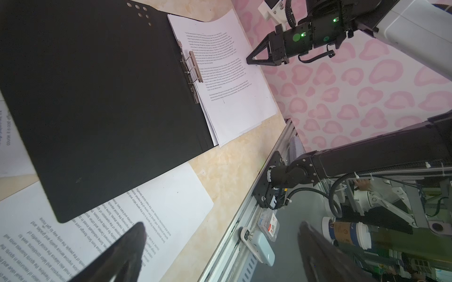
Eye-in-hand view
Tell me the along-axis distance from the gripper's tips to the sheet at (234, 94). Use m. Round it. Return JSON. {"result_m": 0.41}
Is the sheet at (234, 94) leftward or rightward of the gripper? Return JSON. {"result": "right"}
